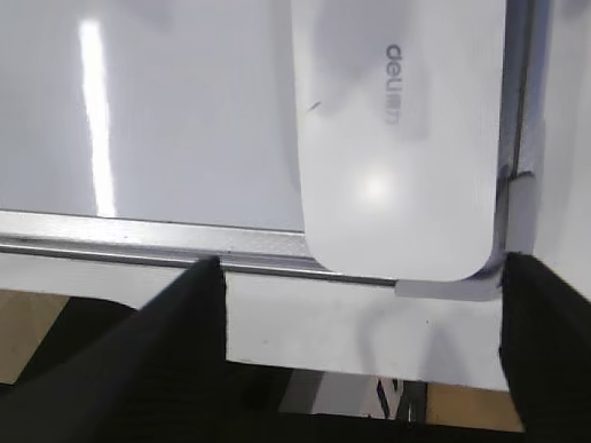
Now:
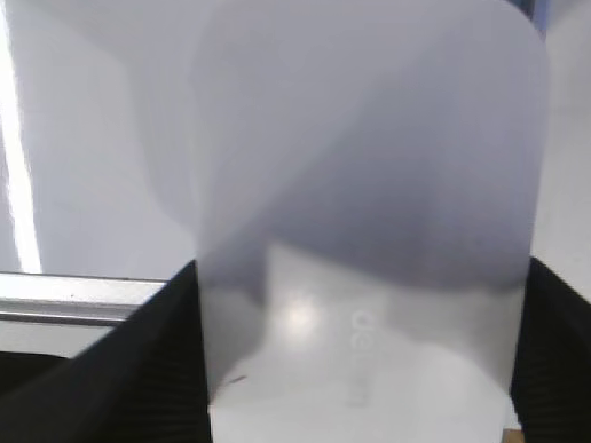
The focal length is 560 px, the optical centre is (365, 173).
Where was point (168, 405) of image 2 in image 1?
on the gripper
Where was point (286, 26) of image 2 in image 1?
out of view
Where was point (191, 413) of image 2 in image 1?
on the gripper
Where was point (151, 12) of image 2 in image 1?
out of view
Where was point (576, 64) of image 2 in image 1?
out of view
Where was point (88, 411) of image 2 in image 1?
on the gripper
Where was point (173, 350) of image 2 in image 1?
on the gripper
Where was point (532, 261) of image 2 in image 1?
on the gripper
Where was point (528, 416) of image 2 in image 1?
on the gripper
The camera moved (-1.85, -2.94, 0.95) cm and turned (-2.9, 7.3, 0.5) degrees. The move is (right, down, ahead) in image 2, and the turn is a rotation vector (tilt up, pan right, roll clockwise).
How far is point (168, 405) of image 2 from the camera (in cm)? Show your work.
Match in image 1: it moves with the camera, so can't triangulate
Depth by eye ≈ 8.8 cm
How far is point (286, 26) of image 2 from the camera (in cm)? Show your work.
Match in image 1: out of view, so can't triangulate
Depth by eye ≈ 9.1 cm
